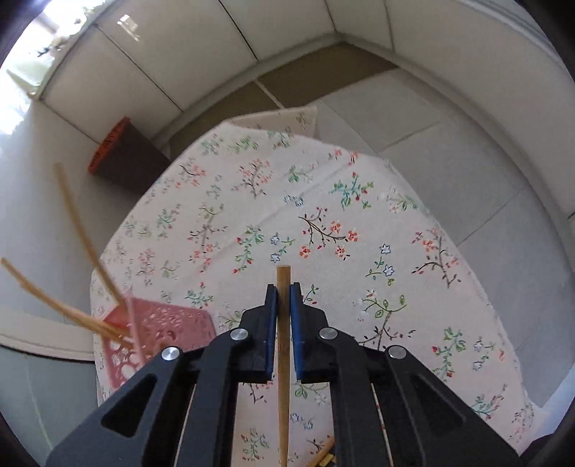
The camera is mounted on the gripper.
farther one between the surface at (x=463, y=320) and the surface at (x=171, y=145): The surface at (x=171, y=145)
the surface at (x=249, y=246) camera range: 8.8 inches
real distance the surface at (x=171, y=145) to the surface at (x=169, y=246): 33.0 inches
estimated depth of the surface at (x=169, y=246): 10.5 inches
camera-to-surface at (x=391, y=203) distance: 7.2 inches
true distance the surface at (x=249, y=246) to the surface at (x=391, y=203): 5.7 inches
